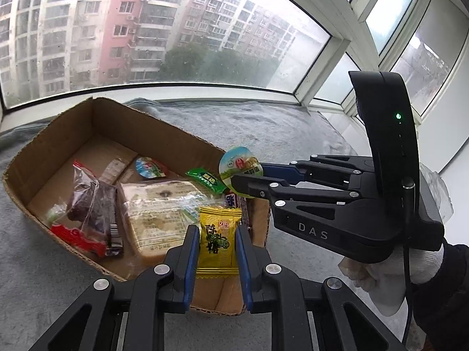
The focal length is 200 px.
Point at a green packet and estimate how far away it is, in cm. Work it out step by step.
Pixel: (207, 179)
Endpoints: (191, 169), (224, 190)
Size in pixels = sqrt((224 - 191)**2 + (190 - 169)**2) = 39 px
Real size ~ 4.5 cm
Depth = focal length * real size / size in pixels = 200 * 4.5 / 39 = 23.1 cm
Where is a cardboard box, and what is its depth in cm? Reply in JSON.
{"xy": [102, 133], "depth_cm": 24.9}
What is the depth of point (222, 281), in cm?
19.5
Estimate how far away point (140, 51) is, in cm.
27.9
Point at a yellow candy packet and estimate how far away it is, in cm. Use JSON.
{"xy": [216, 260], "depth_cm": 11.5}
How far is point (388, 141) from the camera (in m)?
0.07
